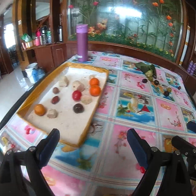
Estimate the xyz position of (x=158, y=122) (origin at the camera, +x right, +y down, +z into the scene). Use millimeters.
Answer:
(182, 71, 227)

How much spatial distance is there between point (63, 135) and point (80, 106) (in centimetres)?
8.5

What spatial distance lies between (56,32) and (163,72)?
1605mm

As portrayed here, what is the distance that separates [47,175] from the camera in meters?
0.11

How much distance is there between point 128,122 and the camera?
0.745ft

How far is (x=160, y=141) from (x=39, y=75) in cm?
172.5

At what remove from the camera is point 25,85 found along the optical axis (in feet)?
5.18

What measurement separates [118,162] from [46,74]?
43.1cm

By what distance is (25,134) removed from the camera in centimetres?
16.9

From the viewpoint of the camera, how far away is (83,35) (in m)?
0.40

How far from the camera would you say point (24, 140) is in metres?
0.15

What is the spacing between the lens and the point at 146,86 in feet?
1.17

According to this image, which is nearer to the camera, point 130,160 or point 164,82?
point 130,160

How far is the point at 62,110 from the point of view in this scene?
9.45 inches

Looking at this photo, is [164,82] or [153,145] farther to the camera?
[164,82]

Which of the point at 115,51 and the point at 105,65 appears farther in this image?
the point at 115,51

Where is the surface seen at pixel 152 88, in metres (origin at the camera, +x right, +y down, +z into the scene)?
(0.236, -0.044, 0.352)

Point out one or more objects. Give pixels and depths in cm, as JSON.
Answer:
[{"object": "dark round fruit", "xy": [78, 107], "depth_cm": 22.6}, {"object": "yellow-rimmed tray", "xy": [25, 103], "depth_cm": 19.6}, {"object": "red fruit", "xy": [76, 95], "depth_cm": 25.5}, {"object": "white bucket", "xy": [30, 70], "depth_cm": 137.5}, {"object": "tall purple flask", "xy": [82, 43], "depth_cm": 42.7}]
